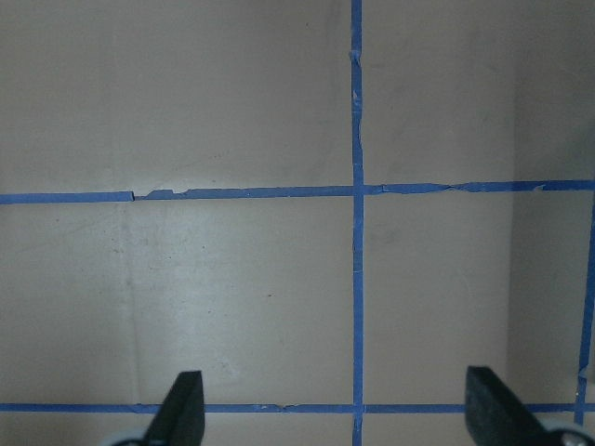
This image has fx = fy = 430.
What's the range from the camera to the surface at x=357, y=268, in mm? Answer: 451 mm
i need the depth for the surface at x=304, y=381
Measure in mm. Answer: 473 mm
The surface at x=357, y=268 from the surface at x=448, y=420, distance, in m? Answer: 0.199 m
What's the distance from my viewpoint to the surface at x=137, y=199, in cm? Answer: 44.9 cm
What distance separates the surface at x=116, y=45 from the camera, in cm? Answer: 42.6 cm
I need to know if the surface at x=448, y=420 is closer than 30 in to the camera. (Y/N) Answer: Y
